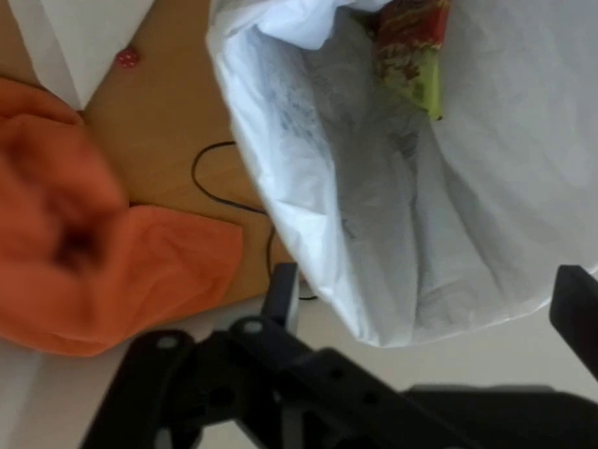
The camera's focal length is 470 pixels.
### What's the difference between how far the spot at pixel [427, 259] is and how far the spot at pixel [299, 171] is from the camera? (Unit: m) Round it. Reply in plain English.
I'd say 0.07 m.

